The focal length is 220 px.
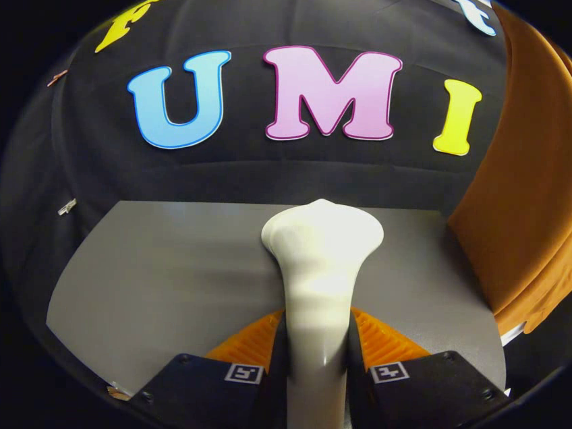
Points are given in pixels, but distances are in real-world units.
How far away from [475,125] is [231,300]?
0.88 meters

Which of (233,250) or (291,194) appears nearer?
(233,250)

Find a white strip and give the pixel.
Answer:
(513, 334)

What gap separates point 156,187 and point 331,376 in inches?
29.26

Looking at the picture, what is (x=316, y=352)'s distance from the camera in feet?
0.33

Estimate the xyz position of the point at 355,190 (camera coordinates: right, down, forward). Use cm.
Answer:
(22.2, -8.9, 68.0)

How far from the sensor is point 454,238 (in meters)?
0.20

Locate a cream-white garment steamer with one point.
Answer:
(320,270)

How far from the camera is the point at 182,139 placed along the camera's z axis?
555 mm

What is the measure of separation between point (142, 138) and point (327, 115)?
55.2 centimetres

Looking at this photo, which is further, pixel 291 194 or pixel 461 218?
pixel 291 194

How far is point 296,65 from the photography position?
44.0 cm

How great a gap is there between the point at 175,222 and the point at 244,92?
442mm

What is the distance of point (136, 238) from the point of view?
9.08 inches

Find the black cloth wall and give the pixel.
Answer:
(85,142)

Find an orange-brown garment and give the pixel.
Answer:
[544,189]

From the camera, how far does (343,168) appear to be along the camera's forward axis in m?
0.63

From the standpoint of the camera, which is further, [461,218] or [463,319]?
[461,218]

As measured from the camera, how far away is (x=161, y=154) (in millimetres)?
576

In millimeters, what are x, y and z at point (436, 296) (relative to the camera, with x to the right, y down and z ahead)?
(130, 84, 149)

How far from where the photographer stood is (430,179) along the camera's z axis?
2.120ft
